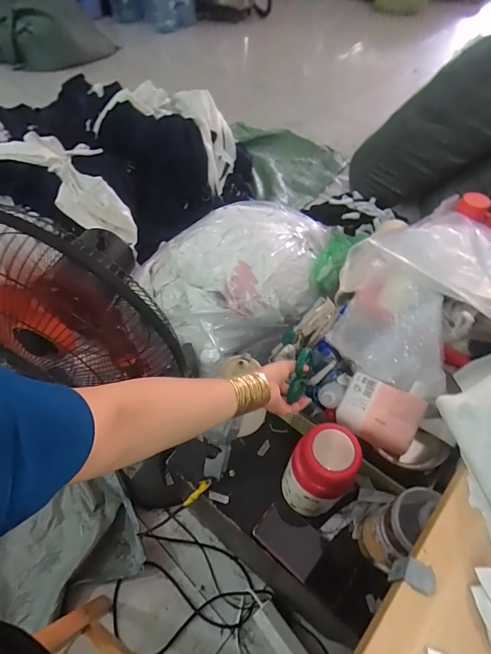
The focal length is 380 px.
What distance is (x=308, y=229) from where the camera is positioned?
130.6cm

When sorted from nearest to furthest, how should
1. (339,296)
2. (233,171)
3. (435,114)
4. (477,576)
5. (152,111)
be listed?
(477,576) < (339,296) < (435,114) < (152,111) < (233,171)

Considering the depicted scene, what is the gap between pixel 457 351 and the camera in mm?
680

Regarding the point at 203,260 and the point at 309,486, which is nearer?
the point at 309,486

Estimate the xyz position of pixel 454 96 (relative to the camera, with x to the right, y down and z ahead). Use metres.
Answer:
(0.726, -0.804, 1.327)

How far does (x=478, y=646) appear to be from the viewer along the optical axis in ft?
0.97

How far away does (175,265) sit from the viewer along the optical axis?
1289 mm

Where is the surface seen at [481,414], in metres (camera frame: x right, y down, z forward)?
(0.240, 0.089, 0.389)

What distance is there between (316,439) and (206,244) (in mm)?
810

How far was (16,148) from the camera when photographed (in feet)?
4.22

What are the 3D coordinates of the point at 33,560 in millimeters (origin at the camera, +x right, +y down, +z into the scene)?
(-556, 613, 982)

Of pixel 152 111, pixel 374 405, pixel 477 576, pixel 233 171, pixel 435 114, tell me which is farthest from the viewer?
pixel 233 171

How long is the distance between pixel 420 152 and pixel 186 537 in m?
1.59

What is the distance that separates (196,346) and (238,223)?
427 mm

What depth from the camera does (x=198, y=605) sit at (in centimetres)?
93.8

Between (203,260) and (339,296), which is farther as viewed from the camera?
(203,260)

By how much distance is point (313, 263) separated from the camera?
1.17m

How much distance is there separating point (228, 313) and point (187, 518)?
59.1cm

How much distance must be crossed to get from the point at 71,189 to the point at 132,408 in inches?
46.93

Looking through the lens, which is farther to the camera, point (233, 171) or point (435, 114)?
point (233, 171)

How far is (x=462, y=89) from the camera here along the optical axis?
1.30 meters

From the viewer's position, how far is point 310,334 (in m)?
0.72

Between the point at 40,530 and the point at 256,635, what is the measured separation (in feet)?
2.04
